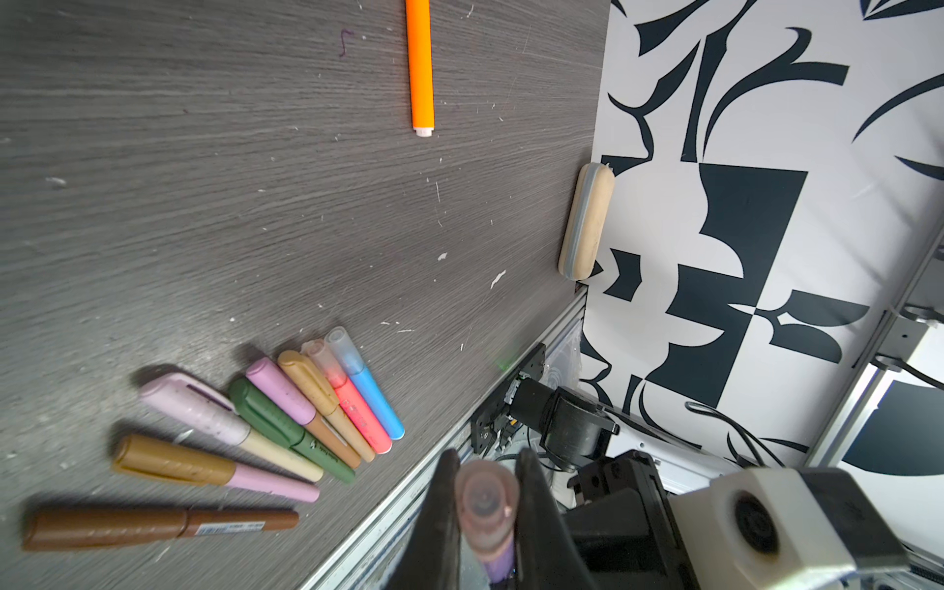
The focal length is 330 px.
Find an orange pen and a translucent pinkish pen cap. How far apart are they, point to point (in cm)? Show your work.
Orange pen: at (421, 113), depth ≈ 24.1 cm
Translucent pinkish pen cap: at (486, 484), depth ≈ 7.1 cm
Offset across the image ≈ 16.2 cm
Depth offset = 24.1 − 7.1 = 17.0 cm
Straight-line distance = √(offset across the image² + depth offset²) = √(16.2² + 17.0²) = 23.5 cm
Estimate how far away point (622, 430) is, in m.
0.430
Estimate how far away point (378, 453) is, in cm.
29.6
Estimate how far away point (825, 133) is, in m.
0.442
